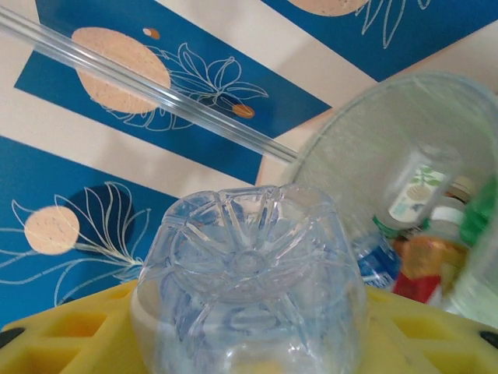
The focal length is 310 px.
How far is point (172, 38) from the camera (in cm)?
59.7
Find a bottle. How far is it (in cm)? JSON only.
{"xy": [424, 173], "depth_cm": 33.3}
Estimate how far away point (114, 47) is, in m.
0.670
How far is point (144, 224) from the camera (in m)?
0.734
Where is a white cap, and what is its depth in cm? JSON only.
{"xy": [441, 213], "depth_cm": 32.0}
